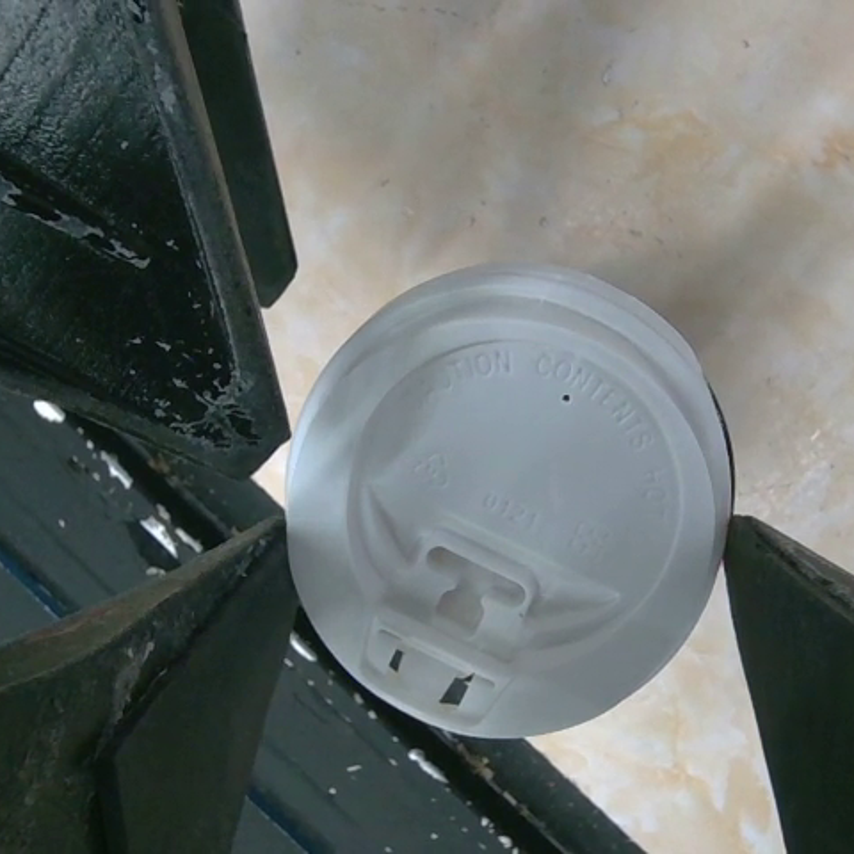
Query: Say the depth of the white sip lid. Use a full sentence.
Result: From where the picture was taken, the white sip lid is about 13.2 centimetres away.
Query: How wide is the white sip lid, so I know how far to open the claw? Use a full sentence.
Result: The estimated width of the white sip lid is 7.9 centimetres.
